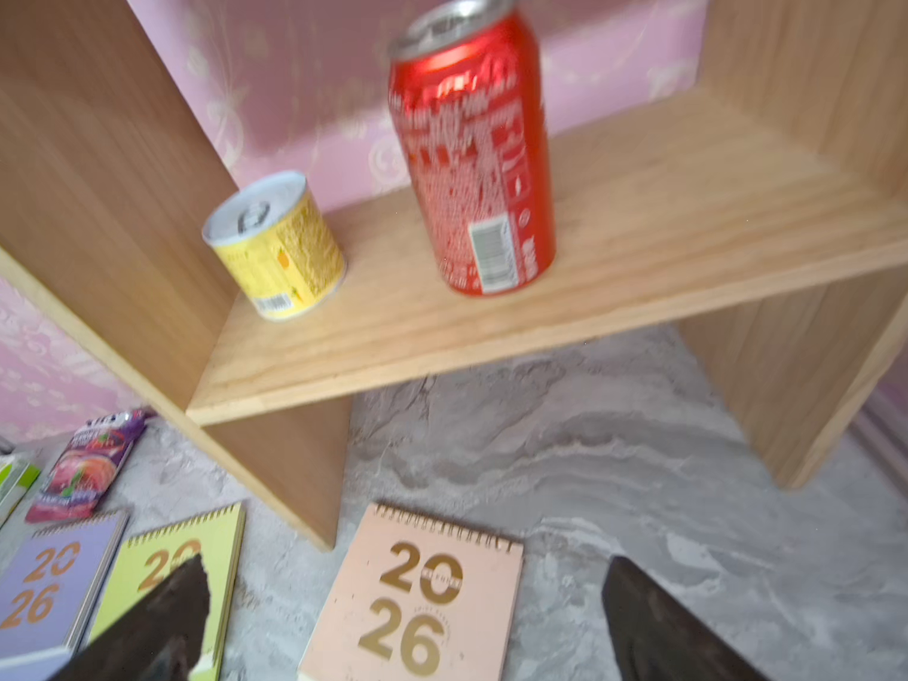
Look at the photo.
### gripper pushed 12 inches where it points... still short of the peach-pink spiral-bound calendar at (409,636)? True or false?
false

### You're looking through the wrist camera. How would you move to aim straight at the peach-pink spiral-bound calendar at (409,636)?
right by 0.2 inches, down by 9.4 inches

